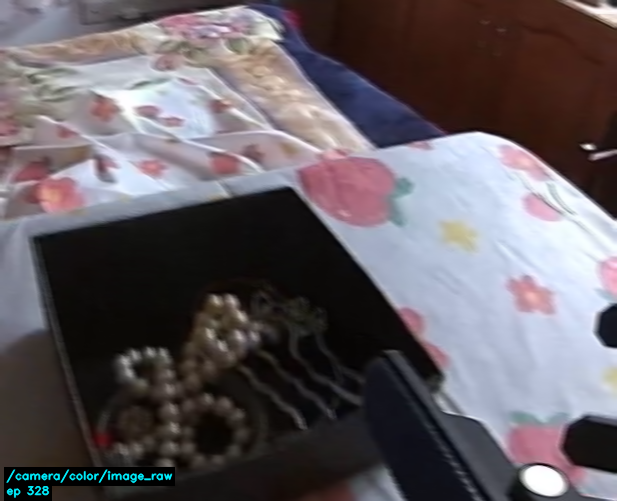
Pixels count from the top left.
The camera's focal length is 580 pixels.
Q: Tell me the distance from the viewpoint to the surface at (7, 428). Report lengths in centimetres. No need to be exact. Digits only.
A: 21
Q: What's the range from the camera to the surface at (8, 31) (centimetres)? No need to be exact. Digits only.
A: 170
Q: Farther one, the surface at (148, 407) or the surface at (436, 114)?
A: surface at (436, 114)
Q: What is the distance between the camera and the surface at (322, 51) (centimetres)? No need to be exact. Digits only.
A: 191
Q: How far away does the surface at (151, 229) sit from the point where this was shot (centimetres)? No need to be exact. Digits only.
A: 25
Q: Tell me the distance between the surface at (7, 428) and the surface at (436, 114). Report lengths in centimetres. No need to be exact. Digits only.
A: 162
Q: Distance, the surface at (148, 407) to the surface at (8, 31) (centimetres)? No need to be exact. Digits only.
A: 194
